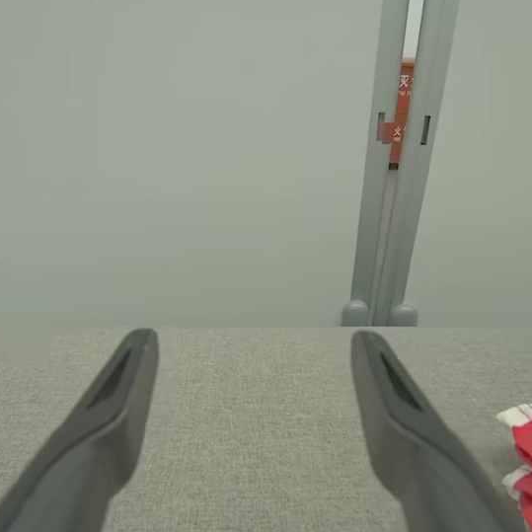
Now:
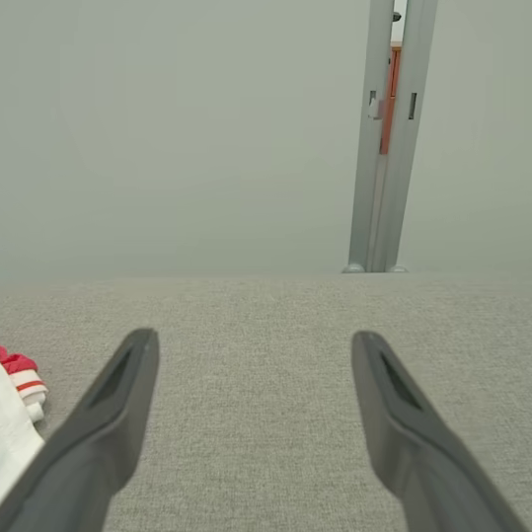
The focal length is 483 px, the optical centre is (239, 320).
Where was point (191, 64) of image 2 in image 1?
[177, 75]
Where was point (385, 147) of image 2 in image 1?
[395, 167]
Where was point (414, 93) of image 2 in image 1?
[427, 115]
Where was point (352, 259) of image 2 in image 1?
[355, 294]
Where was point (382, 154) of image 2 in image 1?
[392, 171]
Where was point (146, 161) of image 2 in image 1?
[126, 183]
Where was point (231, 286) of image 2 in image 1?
[217, 349]
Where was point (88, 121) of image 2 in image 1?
[59, 138]
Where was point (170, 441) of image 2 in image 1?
out of view
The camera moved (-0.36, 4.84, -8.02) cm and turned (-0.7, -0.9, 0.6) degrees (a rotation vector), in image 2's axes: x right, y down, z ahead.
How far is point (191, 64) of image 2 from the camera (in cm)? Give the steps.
Same point in image 1: (177, 75)
Lens distortion: small
With the camera's turn undone = (177, 75) rotated by (0.7, 0.9, -0.6) degrees = (182, 69)
Parallax in x = 182 - 191 = -9 px, too small to triangulate
Depth by eye ≈ 64.9 cm
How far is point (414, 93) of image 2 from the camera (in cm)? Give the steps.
Same point in image 1: (427, 115)
Lens distortion: small
With the camera's turn undone = (427, 115) rotated by (0.7, 0.9, -0.6) degrees = (435, 105)
Parallax in x = 435 - 414 = 21 px
Pixels from centre = 435 - 239 = 196 px
Depth = (focal length · move right - pixels from centre · move ahead) / parallax = (483 · (-0.36) - 196 · (-8.02)) / 21 = (-173.88 - (-1571.92)) / 21 = 1398.04 / 21 = 66.6 cm
